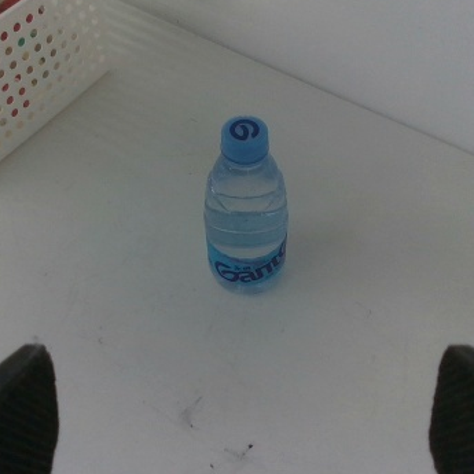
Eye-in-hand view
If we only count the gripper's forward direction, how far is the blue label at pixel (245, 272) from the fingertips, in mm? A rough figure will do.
347
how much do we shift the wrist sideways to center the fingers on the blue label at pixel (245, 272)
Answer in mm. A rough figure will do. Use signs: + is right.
21
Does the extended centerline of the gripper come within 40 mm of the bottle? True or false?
false
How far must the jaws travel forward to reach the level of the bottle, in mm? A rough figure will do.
313
